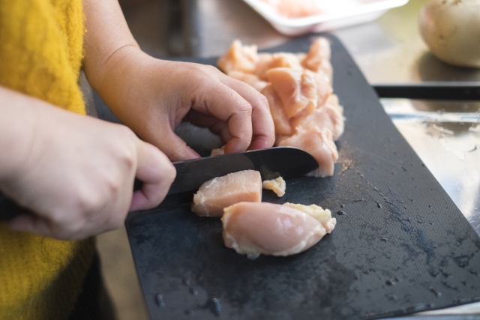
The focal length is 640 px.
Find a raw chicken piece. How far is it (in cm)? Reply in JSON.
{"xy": [269, 229], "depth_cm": 49.7}
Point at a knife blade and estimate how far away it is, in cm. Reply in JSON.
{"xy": [243, 162], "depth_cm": 54.6}
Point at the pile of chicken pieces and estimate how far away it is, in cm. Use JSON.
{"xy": [294, 96], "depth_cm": 60.2}
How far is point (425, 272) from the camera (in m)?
0.50
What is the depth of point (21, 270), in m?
0.48
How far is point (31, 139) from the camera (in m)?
0.39
